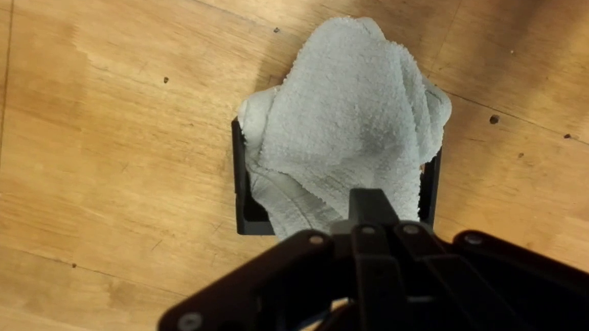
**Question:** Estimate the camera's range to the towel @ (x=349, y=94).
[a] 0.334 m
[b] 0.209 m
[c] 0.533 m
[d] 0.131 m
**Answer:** [b]

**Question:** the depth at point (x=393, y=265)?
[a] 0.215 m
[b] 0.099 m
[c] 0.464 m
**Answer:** [b]

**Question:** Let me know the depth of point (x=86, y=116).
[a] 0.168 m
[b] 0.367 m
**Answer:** [b]

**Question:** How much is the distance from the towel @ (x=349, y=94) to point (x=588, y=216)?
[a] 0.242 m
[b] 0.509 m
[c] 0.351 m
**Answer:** [c]

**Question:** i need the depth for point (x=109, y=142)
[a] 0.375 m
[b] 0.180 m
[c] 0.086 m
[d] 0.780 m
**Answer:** [a]

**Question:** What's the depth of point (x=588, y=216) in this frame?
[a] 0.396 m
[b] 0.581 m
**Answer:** [a]

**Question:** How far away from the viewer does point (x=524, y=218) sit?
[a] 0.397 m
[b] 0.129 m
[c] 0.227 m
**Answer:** [a]

